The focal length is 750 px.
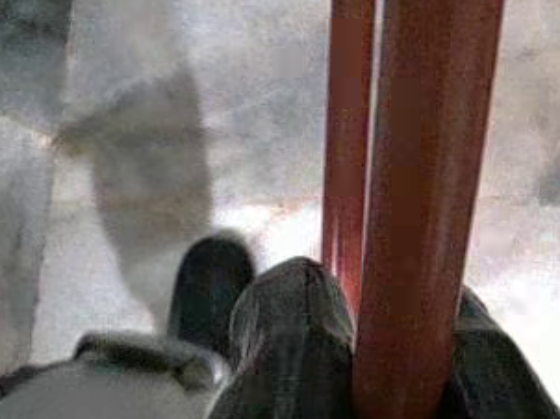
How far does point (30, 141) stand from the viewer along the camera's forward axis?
2.078 ft

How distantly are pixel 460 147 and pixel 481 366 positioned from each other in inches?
0.87

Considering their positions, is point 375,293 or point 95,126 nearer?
point 375,293

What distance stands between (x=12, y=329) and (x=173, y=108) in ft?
0.75

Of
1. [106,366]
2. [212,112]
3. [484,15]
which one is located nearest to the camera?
[484,15]

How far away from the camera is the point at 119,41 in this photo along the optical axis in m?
0.63

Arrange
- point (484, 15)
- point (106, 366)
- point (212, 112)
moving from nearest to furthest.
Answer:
point (484, 15)
point (106, 366)
point (212, 112)

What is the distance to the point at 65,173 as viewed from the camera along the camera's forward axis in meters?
0.63

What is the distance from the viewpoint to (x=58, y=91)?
2.076 ft

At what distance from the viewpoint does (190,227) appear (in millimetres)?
631

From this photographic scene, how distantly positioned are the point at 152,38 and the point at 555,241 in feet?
1.23

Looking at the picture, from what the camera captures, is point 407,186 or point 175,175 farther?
point 175,175

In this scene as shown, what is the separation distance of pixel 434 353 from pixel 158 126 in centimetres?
58.2

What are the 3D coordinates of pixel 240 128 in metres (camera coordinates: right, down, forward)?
(-0.033, -0.065, 0.629)

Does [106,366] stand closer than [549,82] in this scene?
Yes

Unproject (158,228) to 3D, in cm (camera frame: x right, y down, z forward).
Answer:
(-10.1, 1.7, 63.1)

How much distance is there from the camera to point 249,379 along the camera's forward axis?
0.235 ft

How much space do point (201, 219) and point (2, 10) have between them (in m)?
0.23

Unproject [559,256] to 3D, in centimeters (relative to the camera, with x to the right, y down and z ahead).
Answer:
(23.7, 4.1, 63.2)

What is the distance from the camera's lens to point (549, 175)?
63.1 cm

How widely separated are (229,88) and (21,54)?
17.2cm

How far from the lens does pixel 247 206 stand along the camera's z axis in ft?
2.06

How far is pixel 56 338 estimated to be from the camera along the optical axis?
2.077 feet
